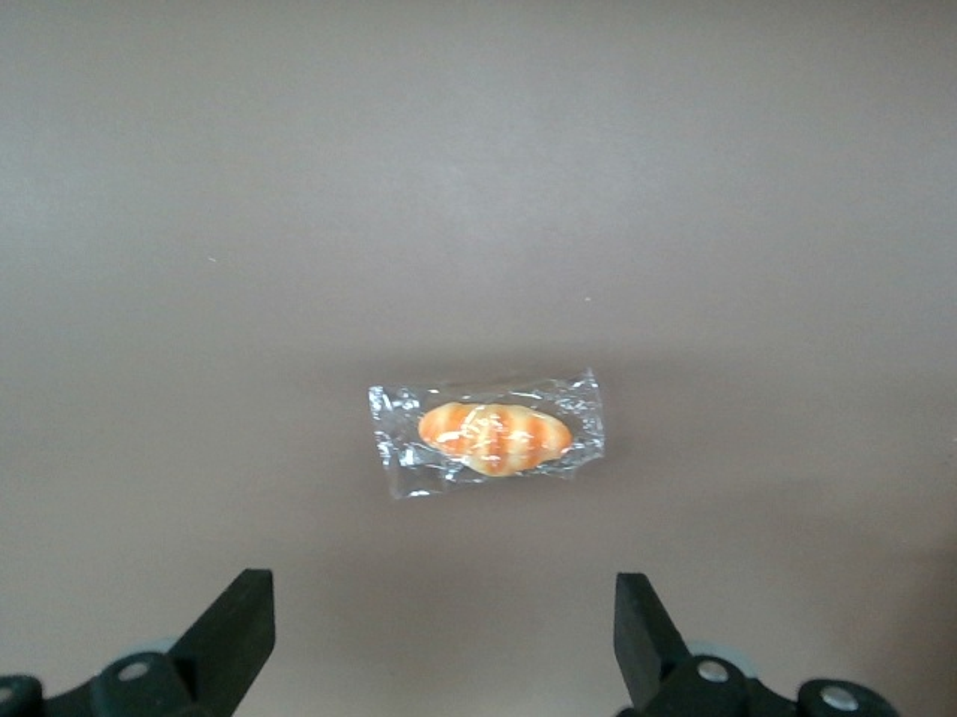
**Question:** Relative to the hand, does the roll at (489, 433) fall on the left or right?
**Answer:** right

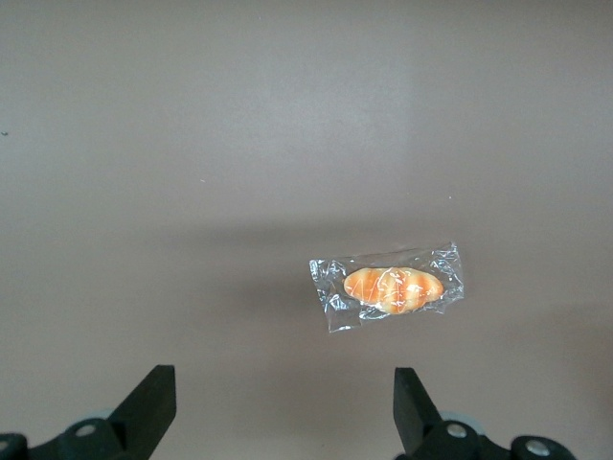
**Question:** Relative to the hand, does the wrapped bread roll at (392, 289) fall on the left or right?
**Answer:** right

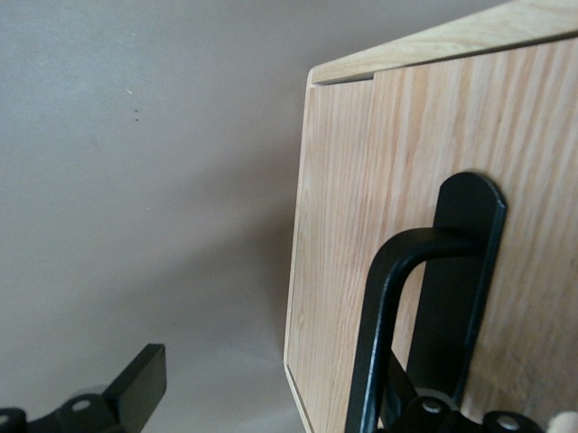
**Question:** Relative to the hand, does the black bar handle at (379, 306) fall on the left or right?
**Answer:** right

